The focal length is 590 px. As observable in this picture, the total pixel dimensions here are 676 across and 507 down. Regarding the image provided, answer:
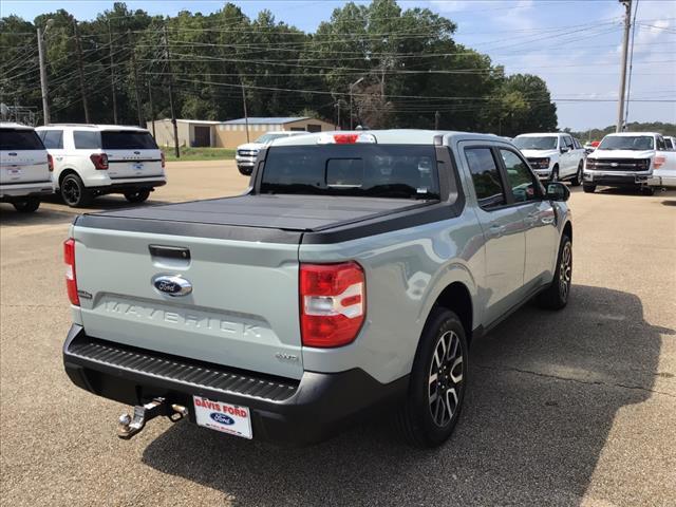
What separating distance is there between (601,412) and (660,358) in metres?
1.29

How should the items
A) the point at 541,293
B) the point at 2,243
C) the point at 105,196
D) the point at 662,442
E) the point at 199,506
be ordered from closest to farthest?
1. the point at 199,506
2. the point at 662,442
3. the point at 541,293
4. the point at 2,243
5. the point at 105,196

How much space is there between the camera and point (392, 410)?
2877mm

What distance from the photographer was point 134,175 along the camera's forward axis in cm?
1380

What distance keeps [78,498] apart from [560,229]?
4.56 metres

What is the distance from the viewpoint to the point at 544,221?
16.6 feet

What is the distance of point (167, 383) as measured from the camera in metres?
2.73

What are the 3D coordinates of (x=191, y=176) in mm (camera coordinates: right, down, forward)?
(-6085, -3185, 24609)

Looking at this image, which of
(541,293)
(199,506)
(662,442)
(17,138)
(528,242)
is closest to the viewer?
(199,506)

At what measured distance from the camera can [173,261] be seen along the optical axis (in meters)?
2.77

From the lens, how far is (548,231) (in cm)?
522

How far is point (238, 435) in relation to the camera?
2.61 metres

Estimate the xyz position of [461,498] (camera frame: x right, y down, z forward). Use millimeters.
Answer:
(590, 1172, 2836)

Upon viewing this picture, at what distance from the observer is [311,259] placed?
2408 millimetres

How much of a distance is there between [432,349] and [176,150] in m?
53.0

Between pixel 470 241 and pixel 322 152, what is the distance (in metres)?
1.34

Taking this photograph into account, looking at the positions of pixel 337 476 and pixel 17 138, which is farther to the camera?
pixel 17 138

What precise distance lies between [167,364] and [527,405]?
2.30 metres

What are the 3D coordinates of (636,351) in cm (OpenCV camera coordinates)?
(243, 79, 481)

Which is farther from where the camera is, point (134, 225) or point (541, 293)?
point (541, 293)

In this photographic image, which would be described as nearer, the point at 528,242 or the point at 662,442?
the point at 662,442

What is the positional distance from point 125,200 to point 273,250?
15113 mm

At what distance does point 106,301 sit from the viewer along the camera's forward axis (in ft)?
10.0
